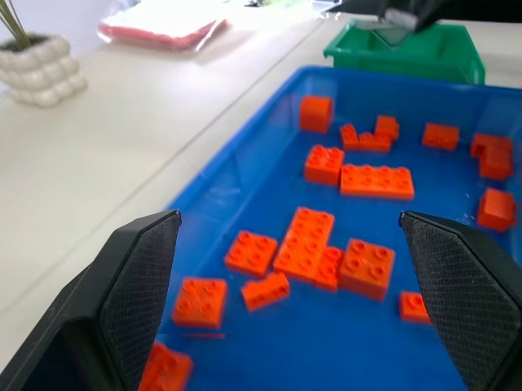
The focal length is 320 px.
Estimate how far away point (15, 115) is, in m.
0.453
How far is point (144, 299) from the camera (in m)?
0.072
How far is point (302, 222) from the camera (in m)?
0.244
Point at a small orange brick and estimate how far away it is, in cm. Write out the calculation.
Position in the image: (259, 293)
Endpoints: (243, 299), (287, 282)
Apparent size = √((287 - 243)² + (299 - 282)²) = 47 px
Physical size ≈ 3.0 cm
Distance from the camera = focal length · physical size / apparent size = 320 · 3.0 / 47 = 20.4 cm
